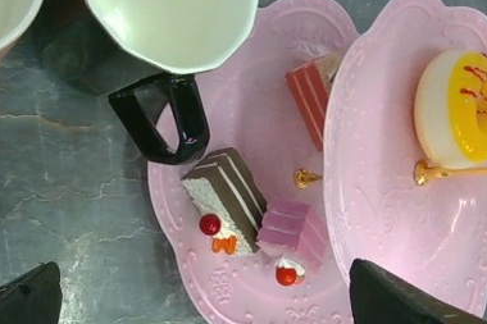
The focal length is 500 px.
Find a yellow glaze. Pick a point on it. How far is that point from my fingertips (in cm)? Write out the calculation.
Where the fingertips would meet: pixel (203, 279), depth ≈ 14.9 cm
Yellow glaze: pixel (482, 103), depth ≈ 27.1 cm
Ahead = object depth − fingertip depth = 27.1 − 14.9 = 12.2 cm
Right of the fingertips ≈ 15.0 cm
Down from the fingertips ≈ -7.9 cm
Total distance = √(ahead² + right² + down²) = √(12.2² + 15.0² + (-7.9)²) = 20.9 cm
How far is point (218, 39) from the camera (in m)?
0.224
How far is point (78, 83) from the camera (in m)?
0.256
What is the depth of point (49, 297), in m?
0.141
